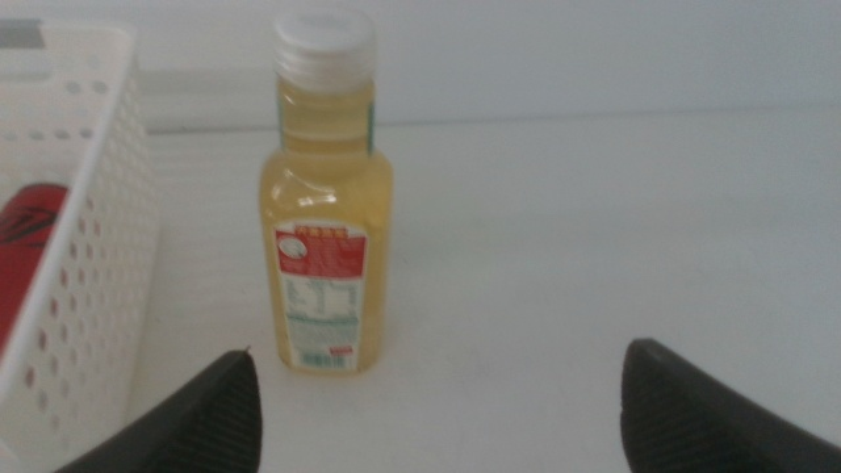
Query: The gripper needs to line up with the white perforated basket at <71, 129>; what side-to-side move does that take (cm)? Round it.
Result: left by 22 centimeters
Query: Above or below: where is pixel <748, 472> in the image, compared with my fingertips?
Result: below
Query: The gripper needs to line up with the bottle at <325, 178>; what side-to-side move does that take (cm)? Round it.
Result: left by 4 centimeters
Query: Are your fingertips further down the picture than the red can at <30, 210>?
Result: yes
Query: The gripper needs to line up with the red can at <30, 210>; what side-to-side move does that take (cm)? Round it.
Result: left by 23 centimeters
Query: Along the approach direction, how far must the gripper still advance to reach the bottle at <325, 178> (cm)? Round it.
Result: 14 centimeters
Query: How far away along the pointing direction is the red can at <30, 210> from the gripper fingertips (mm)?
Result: 231 millimeters
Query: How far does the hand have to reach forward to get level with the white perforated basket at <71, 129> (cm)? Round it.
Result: 27 centimeters
